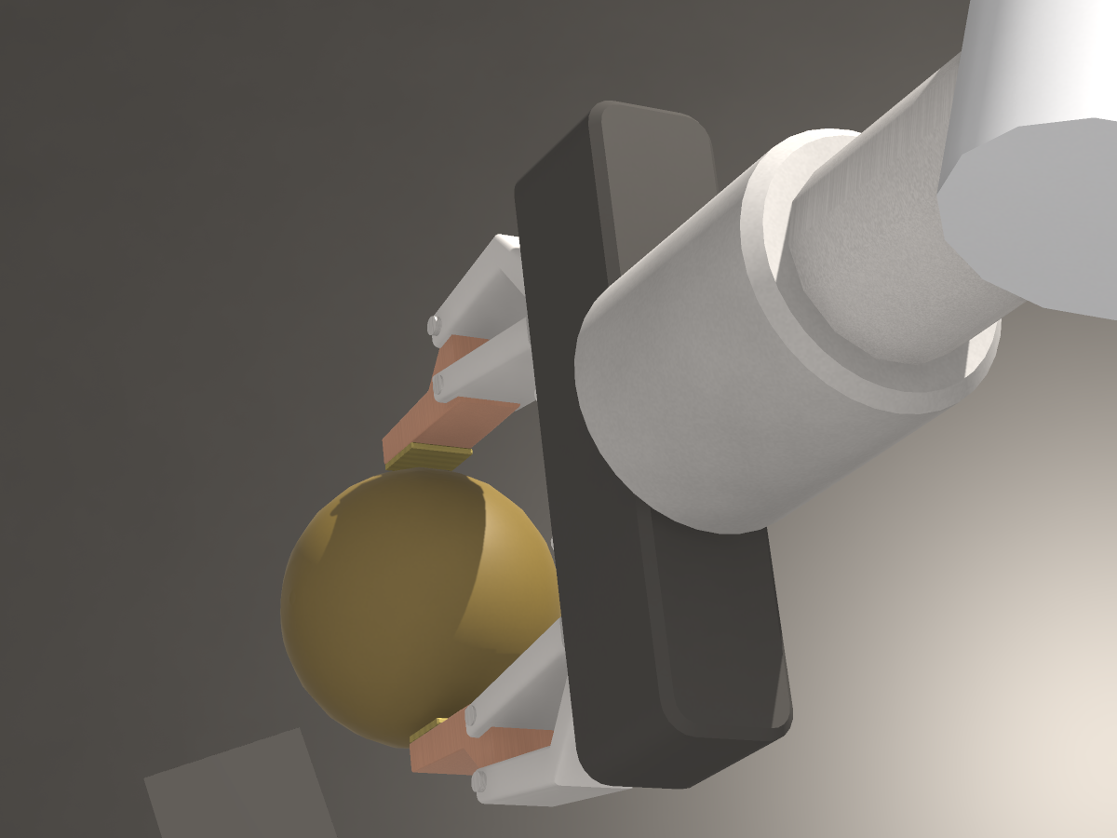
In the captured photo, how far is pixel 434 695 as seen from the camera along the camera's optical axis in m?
0.653

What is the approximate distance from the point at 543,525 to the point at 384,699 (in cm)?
125.2

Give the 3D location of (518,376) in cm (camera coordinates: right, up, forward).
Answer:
(-0.9, 1.0, 64.5)

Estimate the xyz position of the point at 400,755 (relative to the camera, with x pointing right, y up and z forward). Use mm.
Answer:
(-100, -214, 1821)

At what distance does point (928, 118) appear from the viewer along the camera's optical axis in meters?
0.488

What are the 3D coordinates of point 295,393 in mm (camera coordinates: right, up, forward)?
(-180, 18, 1961)

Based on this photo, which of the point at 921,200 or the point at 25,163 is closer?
the point at 921,200

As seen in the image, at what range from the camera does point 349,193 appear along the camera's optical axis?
2047mm

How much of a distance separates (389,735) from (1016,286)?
0.781 ft

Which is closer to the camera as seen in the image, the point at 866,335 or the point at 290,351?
the point at 866,335

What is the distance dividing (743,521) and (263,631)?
1.327 meters

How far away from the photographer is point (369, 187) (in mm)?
2049

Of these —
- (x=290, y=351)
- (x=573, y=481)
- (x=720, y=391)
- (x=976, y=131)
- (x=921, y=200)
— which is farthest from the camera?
(x=290, y=351)

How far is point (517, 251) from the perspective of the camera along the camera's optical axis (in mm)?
637

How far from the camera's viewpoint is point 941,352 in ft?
1.713

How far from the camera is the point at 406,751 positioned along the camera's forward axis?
5.980 ft

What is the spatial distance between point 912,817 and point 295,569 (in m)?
1.184

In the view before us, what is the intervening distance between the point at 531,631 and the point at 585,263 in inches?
4.12

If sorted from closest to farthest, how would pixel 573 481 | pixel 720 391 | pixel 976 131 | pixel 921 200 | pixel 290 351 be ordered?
pixel 976 131 < pixel 921 200 < pixel 720 391 < pixel 573 481 < pixel 290 351

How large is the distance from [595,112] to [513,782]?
0.470 ft

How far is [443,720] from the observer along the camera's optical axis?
65.1 cm

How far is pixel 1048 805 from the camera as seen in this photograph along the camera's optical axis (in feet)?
5.905

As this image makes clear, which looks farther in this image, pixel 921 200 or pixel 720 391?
pixel 720 391
